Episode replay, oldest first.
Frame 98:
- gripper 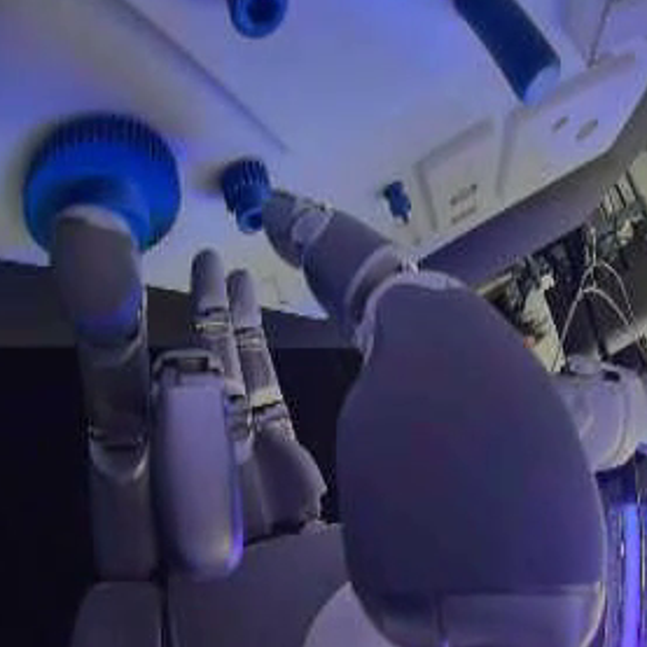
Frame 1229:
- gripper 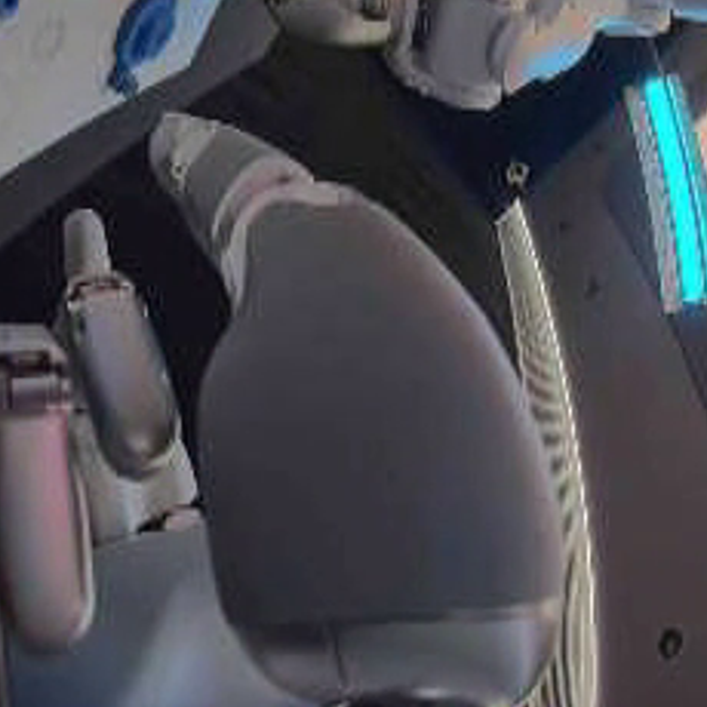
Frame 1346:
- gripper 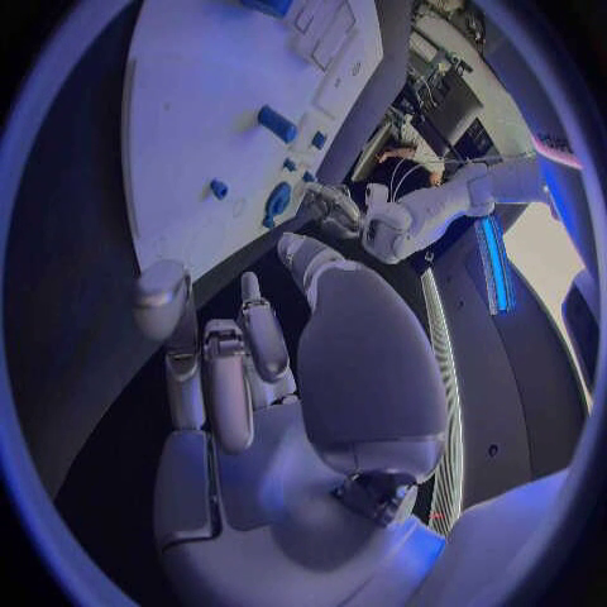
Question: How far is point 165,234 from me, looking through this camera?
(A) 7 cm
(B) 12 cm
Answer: B

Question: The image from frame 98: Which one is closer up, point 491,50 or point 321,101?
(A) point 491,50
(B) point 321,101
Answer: A

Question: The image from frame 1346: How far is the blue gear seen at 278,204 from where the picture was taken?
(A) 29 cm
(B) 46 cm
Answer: A

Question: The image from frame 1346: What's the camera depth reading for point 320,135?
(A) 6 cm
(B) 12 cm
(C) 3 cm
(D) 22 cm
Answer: D

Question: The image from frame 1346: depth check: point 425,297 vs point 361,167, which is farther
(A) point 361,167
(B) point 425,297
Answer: B

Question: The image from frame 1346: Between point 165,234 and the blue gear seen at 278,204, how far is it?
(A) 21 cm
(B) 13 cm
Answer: A

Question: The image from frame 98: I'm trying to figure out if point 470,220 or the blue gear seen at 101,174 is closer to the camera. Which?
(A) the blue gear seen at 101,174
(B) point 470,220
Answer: A

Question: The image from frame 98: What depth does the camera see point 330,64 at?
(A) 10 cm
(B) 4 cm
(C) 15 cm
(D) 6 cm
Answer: A

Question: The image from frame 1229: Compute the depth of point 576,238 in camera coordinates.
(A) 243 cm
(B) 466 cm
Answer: A

